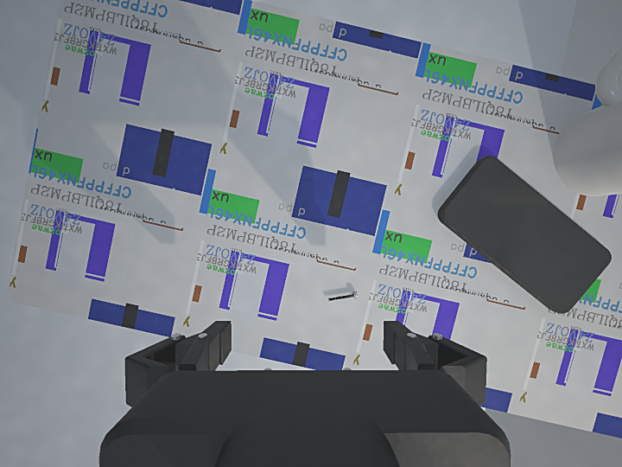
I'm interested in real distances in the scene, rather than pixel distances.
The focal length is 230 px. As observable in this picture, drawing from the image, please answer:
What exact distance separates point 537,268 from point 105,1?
437mm

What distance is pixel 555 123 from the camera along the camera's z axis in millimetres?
202

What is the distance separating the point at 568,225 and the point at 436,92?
0.161 metres

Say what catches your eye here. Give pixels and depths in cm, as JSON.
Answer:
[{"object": "phone", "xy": [523, 234], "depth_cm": 19.7}, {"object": "bolt", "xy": [345, 297], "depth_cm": 20.2}]

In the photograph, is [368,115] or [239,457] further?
[368,115]

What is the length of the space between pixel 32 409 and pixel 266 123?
33.7cm

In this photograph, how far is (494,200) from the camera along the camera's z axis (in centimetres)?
19.6

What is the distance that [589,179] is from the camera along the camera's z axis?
0.185 m

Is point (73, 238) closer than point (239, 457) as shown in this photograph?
No

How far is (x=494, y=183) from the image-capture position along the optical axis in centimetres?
19.5

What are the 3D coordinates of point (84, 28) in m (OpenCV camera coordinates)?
(-0.195, -0.176, 0.197)

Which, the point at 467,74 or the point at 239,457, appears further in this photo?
the point at 467,74

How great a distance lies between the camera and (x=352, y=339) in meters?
0.209

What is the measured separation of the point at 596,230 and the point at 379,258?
196 millimetres

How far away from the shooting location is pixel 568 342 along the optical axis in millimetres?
210

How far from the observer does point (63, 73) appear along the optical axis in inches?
7.80

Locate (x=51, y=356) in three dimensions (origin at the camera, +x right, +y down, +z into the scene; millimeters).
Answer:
(-236, 112, 208)

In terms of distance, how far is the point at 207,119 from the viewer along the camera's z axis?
0.200 meters
